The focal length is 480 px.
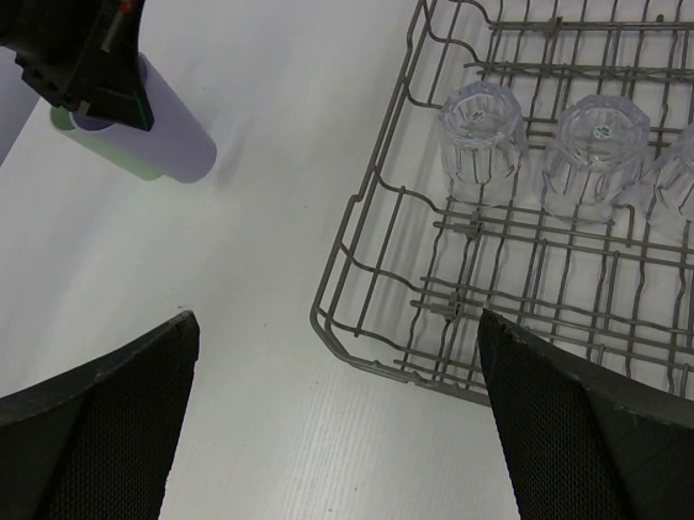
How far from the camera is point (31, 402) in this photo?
8.2 cm

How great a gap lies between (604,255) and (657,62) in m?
0.215

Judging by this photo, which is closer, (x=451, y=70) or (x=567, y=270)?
(x=567, y=270)

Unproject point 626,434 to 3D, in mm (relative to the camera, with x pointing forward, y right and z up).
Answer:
(71, 41, -26)

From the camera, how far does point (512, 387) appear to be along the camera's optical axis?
0.119m

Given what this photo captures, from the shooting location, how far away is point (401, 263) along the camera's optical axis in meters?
0.475

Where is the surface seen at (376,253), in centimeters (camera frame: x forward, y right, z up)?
(48.7, 3.0, 0.7)

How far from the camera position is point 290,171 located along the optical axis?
0.557 meters

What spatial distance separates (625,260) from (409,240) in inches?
7.48

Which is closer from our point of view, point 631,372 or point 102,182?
point 631,372

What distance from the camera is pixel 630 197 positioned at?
0.432 metres

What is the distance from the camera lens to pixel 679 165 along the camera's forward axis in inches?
13.70

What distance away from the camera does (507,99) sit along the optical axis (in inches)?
15.48

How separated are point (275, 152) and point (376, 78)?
0.149 meters

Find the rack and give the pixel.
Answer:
[369,192]

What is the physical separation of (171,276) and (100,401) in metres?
0.489

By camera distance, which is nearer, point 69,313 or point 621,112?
point 621,112

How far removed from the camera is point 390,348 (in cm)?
44.8
